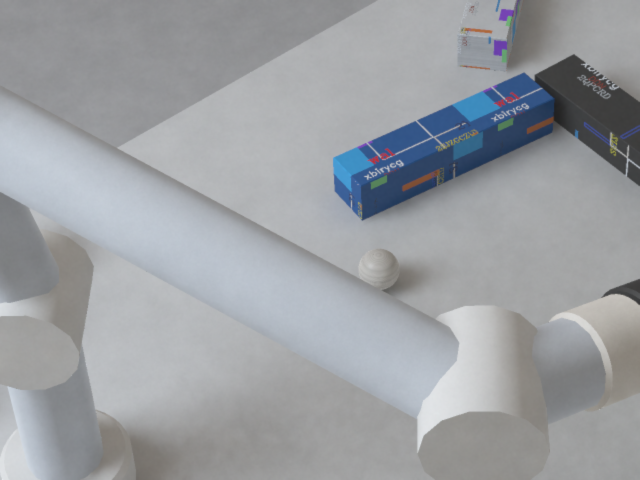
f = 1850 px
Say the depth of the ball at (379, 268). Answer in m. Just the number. 1.47
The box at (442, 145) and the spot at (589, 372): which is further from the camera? box at (442, 145)
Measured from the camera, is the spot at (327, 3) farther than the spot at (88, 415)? yep
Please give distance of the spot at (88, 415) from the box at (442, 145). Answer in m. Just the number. 0.42
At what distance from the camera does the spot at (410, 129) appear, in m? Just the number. 1.57
